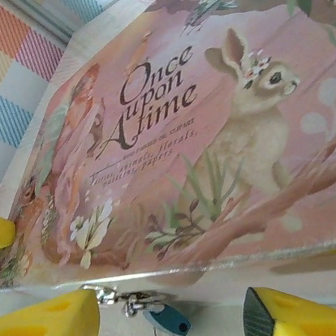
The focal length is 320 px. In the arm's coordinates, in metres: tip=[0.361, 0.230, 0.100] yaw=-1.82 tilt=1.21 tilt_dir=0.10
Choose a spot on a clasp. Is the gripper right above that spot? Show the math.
Clasp: at (120, 297)
Going straight down, the gripper lands at: (180, 307)
Error right in the image ~ -0.057 m
Error up in the image ~ 0.018 m
Image right, in the arm's axes = (cos(yaw), sin(yaw)) = (cos(-1.82), sin(-1.82)) = (-0.247, -0.969)
Image up, in the arm's axes = (-sin(yaw), cos(yaw)) = (0.969, -0.247)
Move = error right * image right + error up * image up = -0.057 * (-0.247, -0.969) + 0.018 * (0.969, -0.247) = (0.032, 0.051) m
Goal = tip + move = (0.361, 0.230) + (0.032, 0.051) = (0.393, 0.281) m
Distance to move = sqrt(0.032**2 + 0.051**2) = 0.060 m
Lined up (within 0.02 m)? 0.060 >= 0.02, so no
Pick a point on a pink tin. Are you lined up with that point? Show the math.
Pink tin: at (252, 151)
Going straight down, the gripper lands at: (180, 307)
Error right in the image ~ 0.032 m
Error up in the image ~ 0.040 m
Image right, in the arm's axes = (cos(yaw), sin(yaw)) = (cos(-1.82), sin(-1.82)) = (-0.247, -0.969)
Image up, in the arm's axes = (-sin(yaw), cos(yaw)) = (0.969, -0.247)
Move = error right * image right + error up * image up = 0.032 * (-0.247, -0.969) + 0.040 * (0.969, -0.247) = (0.031, -0.041) m
Goal = tip + move = (0.361, 0.230) + (0.031, -0.041) = (0.392, 0.189) m
Distance to move = sqrt(0.031**2 + (-0.041)**2) = 0.051 m
Lined up (within 0.02 m)? 0.051 >= 0.02, so no
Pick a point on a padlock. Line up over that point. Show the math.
Padlock: at (167, 320)
Going straight down, the gripper lands at: (180, 307)
Error right in the image ~ -0.060 m
Error up in the image ~ 0.015 m (as if seen from straight overhead; perspective puts the point's pixel below the landing spot)
Image right, in the arm's axes = (cos(yaw), sin(yaw)) = (cos(-1.82), sin(-1.82)) = (-0.247, -0.969)
Image up, in the arm's axes = (-sin(yaw), cos(yaw)) = (0.969, -0.247)
Move = error right * image right + error up * image up = -0.060 * (-0.247, -0.969) + 0.015 * (0.969, -0.247) = (0.029, 0.054) m
Goal = tip + move = (0.361, 0.230) + (0.029, 0.054) = (0.390, 0.284) m
Distance to move = sqrt(0.029**2 + 0.054**2) = 0.061 m
Lined up before moving (within 0.02 m)? 0.061 >= 0.02, so no
